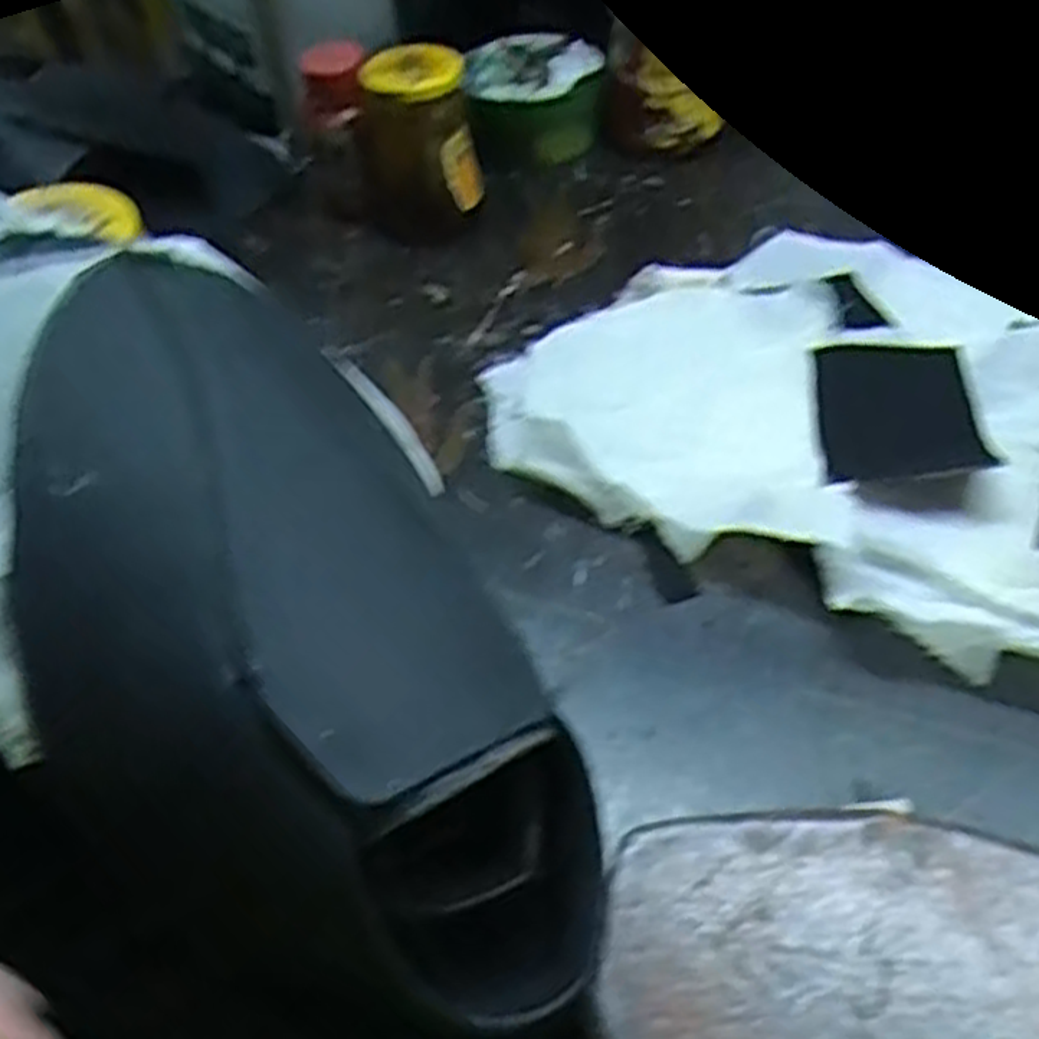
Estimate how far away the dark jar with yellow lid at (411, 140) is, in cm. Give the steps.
Edges: (400, 44), (433, 238)
True span ≈ 11.7 cm
Apparent span = √((433 − 400)² + (238 − 44)²) = 197 px
Focal length ≈ 1040 px
Depth = focal length × true span / apparent span = 1040 × 11.7 / 197 = 61.8 cm
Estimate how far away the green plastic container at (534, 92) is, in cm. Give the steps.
Edges: (464, 87), (602, 87)
True span ≈ 9.2 cm
Apparent span = 602 − 464 = 138 px
Depth = focal length × true span / apparent span = 1040 × 9.2 / 138 = 69.3 cm
